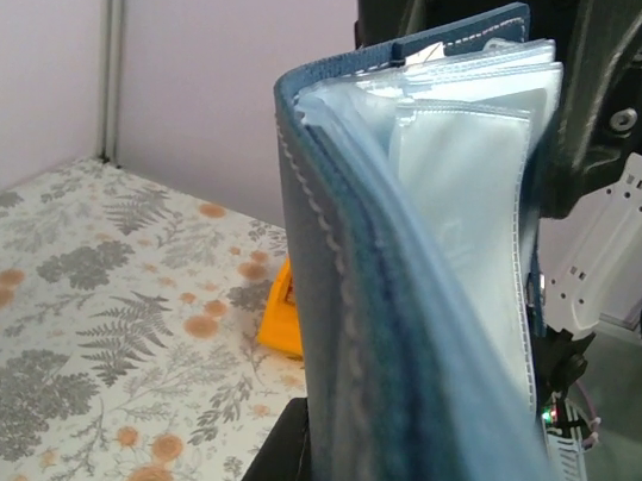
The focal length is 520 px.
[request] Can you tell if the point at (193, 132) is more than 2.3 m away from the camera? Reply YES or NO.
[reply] NO
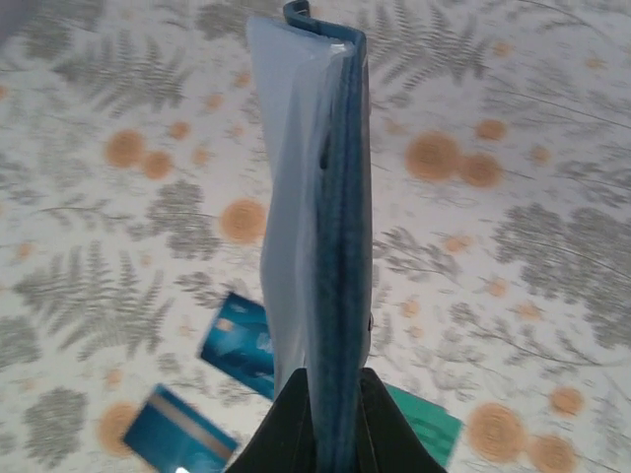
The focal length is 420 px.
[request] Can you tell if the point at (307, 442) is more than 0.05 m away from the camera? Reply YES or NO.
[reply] YES
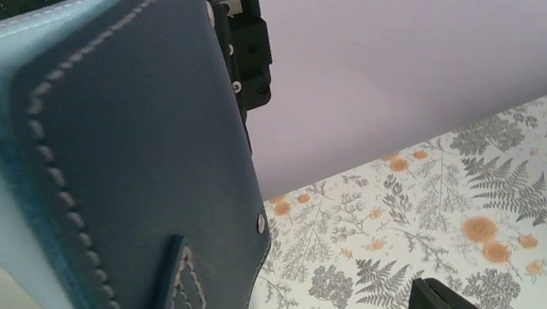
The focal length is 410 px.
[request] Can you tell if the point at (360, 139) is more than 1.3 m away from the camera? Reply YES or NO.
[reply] NO
